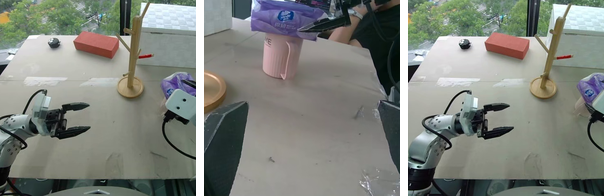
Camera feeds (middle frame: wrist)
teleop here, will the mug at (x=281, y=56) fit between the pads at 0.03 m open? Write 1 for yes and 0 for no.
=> 0
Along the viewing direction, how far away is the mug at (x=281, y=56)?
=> Estimated at 36.1 cm.
